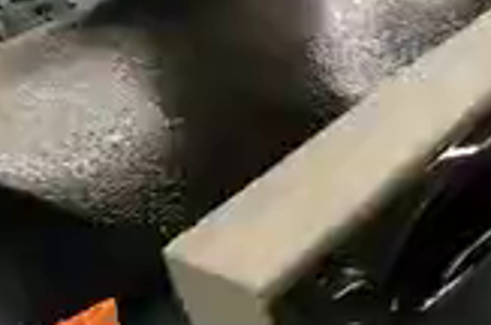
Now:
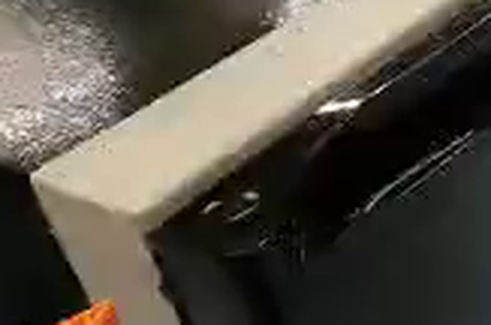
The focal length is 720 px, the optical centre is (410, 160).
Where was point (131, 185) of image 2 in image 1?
[253, 259]
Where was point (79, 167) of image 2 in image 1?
[205, 242]
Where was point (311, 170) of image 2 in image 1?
[407, 243]
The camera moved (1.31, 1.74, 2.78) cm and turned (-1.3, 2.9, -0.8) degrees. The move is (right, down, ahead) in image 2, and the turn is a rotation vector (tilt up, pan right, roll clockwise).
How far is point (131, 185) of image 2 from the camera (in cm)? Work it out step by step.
In image 1: (253, 259)
Lens distortion: small
Corrected for the turn = (253, 259) rotated by (1.3, -2.9, 0.8) degrees = (214, 241)
Shift in x = 214 - 131 = 83 px
Pixels from centre = 214 - 410 = -196 px
Depth = (focal length * move right - pixels from centre * move ahead) / shift = (720 * 1.31 - (-196) * 2.78) / 83 = (943.2 - (-544.88)) / 83 = 1488.08 / 83 = 17.9 cm
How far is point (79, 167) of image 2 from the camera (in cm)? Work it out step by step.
In image 1: (205, 242)
Lens distortion: small
Corrected for the turn = (205, 242) rotated by (1.3, -2.9, 0.8) degrees = (164, 223)
Shift in x = 164 - 79 = 85 px
Pixels from centre = 164 - 410 = -246 px
Depth = (focal length * move right - pixels from centre * move ahead) / shift = (720 * 1.31 - (-246) * 2.78) / 85 = (943.2 - (-683.88)) / 85 = 1627.08 / 85 = 19.1 cm
